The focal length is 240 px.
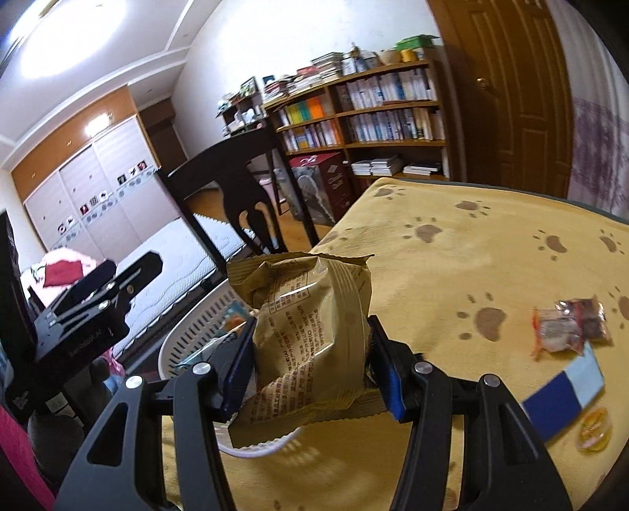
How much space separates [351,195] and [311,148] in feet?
1.898

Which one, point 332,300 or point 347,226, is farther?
point 347,226

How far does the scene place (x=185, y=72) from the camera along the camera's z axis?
2.837 metres

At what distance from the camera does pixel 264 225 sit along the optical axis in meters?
0.765

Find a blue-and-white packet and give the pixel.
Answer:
[561,392]

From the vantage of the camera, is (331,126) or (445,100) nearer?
(445,100)

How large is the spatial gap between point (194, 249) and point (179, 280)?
315 mm

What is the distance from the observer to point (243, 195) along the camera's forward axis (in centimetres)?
70.1

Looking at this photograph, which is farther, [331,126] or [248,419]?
[331,126]

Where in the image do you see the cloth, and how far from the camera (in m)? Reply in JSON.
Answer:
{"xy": [491, 243], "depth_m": 0.276}

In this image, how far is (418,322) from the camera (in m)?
0.239

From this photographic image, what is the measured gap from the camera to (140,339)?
0.963m

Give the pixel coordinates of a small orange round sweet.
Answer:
[593, 429]

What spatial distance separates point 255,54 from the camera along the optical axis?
6.009 ft

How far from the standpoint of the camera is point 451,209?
357 mm

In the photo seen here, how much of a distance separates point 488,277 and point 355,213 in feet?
0.836

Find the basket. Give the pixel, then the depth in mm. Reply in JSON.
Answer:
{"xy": [196, 334], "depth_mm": 229}

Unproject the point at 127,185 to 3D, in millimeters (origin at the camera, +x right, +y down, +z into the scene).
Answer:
(-2833, -1120, 2774)

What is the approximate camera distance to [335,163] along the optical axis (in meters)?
1.748

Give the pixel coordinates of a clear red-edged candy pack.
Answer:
[570, 324]

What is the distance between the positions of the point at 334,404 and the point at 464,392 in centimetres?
4.9

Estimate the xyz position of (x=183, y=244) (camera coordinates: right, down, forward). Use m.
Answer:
(-0.978, -0.107, 1.645)

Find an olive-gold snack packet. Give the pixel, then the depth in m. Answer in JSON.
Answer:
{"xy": [310, 326], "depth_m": 0.088}
